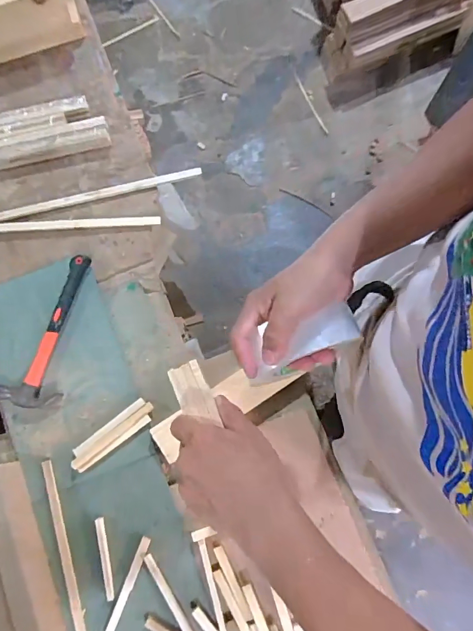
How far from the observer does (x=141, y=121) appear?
127.0cm

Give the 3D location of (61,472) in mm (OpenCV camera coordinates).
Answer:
(-278, 251, 576)

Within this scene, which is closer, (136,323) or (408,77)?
(136,323)

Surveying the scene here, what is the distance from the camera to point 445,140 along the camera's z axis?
35.9 centimetres

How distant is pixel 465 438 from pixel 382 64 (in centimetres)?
174.4

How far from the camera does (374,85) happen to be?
1.701 metres

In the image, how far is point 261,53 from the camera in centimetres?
175.0

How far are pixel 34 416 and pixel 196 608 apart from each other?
384 millimetres

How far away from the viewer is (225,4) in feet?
6.016

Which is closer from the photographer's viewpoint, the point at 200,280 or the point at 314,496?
the point at 314,496

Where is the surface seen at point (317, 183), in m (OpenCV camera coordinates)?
(0.312, -0.506, 1.614)

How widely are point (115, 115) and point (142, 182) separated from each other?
0.162 m

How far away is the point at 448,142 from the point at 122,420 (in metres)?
0.529

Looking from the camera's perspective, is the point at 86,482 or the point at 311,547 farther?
the point at 86,482

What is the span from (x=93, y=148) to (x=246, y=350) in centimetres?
56.0

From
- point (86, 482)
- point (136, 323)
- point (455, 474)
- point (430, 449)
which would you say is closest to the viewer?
point (455, 474)

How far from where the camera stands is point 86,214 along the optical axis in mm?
701

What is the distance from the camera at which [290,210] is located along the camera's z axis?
5.154ft

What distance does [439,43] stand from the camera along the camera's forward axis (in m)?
1.620

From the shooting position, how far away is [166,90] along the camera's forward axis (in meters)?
1.723

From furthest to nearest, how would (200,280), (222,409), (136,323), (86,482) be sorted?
(200,280) → (136,323) → (86,482) → (222,409)

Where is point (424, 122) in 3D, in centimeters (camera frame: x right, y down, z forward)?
(72.0, -73.2, 165.0)

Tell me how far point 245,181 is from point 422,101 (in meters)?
0.767
